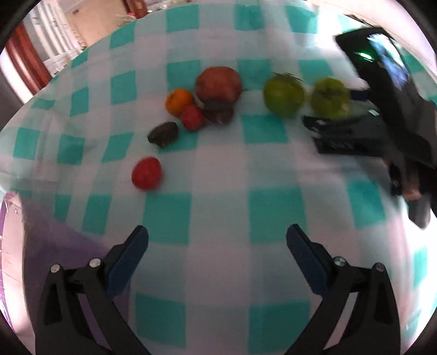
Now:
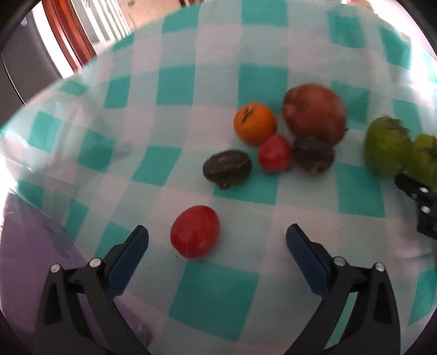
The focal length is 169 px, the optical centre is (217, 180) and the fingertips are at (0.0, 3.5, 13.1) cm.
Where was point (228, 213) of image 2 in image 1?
[166, 160]
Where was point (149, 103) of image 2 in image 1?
[106, 104]
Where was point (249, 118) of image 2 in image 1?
[173, 99]
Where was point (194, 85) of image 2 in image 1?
[136, 85]
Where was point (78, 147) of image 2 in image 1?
[55, 150]
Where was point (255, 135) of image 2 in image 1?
[178, 109]
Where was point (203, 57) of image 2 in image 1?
[140, 63]
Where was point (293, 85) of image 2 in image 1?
[203, 70]
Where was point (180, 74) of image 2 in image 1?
[126, 79]
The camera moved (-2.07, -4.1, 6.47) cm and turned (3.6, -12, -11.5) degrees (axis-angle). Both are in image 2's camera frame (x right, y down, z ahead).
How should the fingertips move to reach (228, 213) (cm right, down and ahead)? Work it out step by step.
Match in image 1: (166, 160)
Lens distortion: small
Without the rotation = (166, 160) rotated by (-3.6, 12, 11.5) degrees = (207, 165)
Parallax in y = 165 - 213 = -48 px
Pixels from centre = 165 - 180 = -15 px
Depth = (focal length * move down - pixels from centre * move ahead) / parallax = (169 * (-4.1) - (-15) * 6.47) / (-48) = (-692.9 - (-97.05)) / (-48) = -595.85 / (-48) = 12.4 cm
Right of the camera = (x - centre x) * depth / focal length = (228 - 217) * 12.4 / 169 = 0.8 cm
Down from the camera = (y - centre y) * depth / focal length = (213 - 180) * 12.4 / 169 = 2.4 cm
From the fingertips = (right, down, depth) - fingertips = (0.8, 2.4, 12.4) - (0.0, 3.5, 13.1) = (0.8, -1.1, -0.7) cm
Between the fingers? maybe
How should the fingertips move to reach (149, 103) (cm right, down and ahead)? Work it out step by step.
Match in image 1: (106, 104)
Lens distortion: too large to triangulate
Depth by eye ≈ 19.1 cm
Right of the camera ≈ -8.8 cm
Down from the camera ≈ -10.1 cm
From the fingertips = (right, down, depth) - fingertips = (-8.8, -10.1, 19.1) - (0.0, 3.5, 13.1) = (-8.8, -13.6, 6.0) cm
Between the fingers? no
